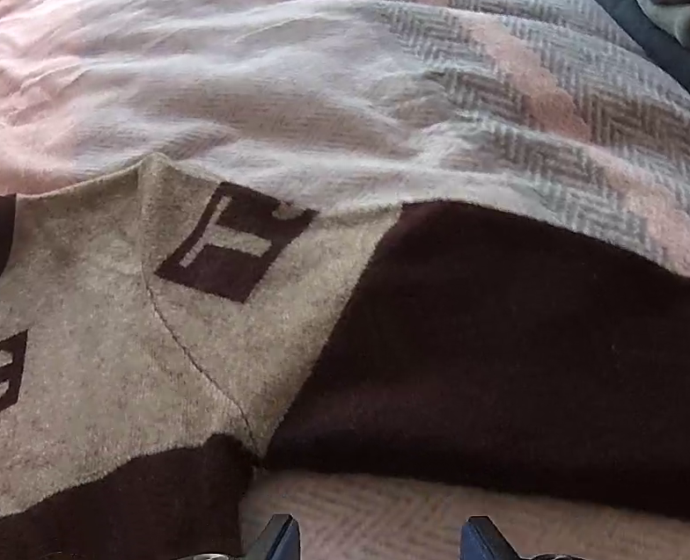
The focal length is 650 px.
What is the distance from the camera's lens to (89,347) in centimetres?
26.8

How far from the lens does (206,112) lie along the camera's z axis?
15.22 inches

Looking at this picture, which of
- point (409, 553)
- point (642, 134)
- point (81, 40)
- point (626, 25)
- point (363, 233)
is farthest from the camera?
point (81, 40)

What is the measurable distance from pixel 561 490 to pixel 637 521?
2.7cm

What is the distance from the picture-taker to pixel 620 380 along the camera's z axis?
202 mm

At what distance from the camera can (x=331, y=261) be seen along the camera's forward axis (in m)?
0.255

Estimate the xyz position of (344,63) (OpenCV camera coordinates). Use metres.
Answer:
(-0.001, -0.134, 0.393)

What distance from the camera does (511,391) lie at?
0.662ft

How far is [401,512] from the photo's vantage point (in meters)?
0.190

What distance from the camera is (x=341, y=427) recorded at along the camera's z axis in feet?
0.654

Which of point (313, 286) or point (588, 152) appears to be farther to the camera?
point (588, 152)

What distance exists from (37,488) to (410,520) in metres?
0.139

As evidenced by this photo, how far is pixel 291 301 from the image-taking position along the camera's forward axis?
24.3 centimetres

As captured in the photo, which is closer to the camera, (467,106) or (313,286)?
(313,286)

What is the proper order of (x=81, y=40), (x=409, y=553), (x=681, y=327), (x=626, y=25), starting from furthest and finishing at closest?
(x=81, y=40) > (x=626, y=25) > (x=681, y=327) > (x=409, y=553)

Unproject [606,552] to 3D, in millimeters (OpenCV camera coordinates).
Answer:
(79, 81, 175)

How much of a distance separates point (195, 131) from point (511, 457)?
0.273 metres

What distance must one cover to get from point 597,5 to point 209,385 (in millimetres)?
378

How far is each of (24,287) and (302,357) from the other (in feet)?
0.609

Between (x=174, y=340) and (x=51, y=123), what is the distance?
10.34 inches

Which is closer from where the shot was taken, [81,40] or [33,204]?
[33,204]

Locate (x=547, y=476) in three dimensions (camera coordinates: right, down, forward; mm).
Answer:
(61, 58, 186)

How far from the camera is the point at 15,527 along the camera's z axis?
0.674 feet
